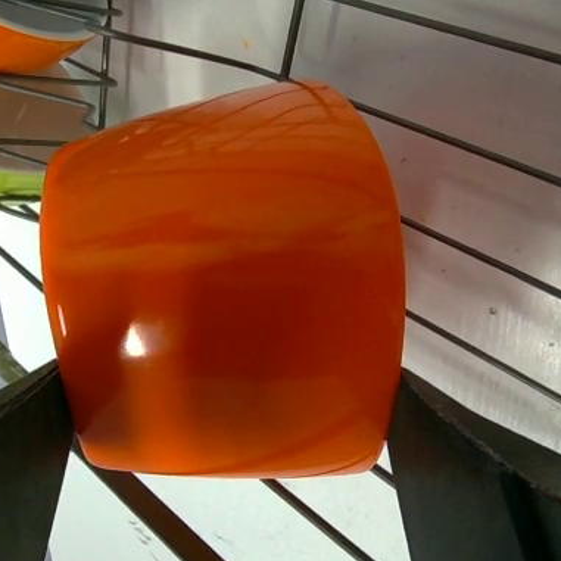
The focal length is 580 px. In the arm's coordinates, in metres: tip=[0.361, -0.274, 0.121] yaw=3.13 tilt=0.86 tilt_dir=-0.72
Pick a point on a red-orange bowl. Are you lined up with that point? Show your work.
Red-orange bowl: pixel (223, 276)
Spot straight below the gripper: (234, 377)
Offset right in the image ≈ 0.016 m
Offset up in the image ≈ 0.035 m
Image right, in the arm's axes = (cos(yaw), sin(yaw)) = (cos(3.13), sin(3.13)) = (-1.000, 0.012)
Image up, in the arm's axes = (-sin(yaw), cos(yaw)) = (-0.012, -1.000)
Move = offset right · image right + offset up · image up = 0.016 · (-1.000, 0.012) + 0.035 · (-0.012, -1.000) = (-0.016, -0.035) m
New position = tip + move = (0.361, -0.274) + (-0.016, -0.035) = (0.345, -0.309) m
Length of the move = √((-0.016)² + (-0.035)²) = 0.038 m
Lined up (within 0.02 m)? 0.038 ≥ 0.02, so no
